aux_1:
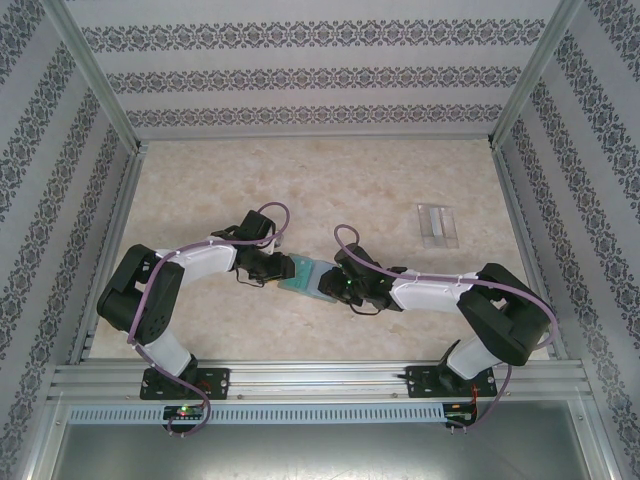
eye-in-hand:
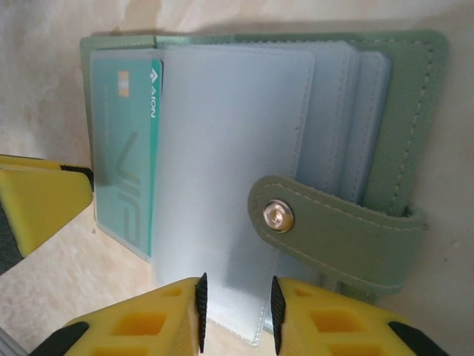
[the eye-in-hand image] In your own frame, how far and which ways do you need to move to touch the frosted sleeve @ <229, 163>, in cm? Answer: To get to the frosted sleeve @ <229, 163>: 0.3 cm to the left, 3.6 cm up and 1.9 cm forward.
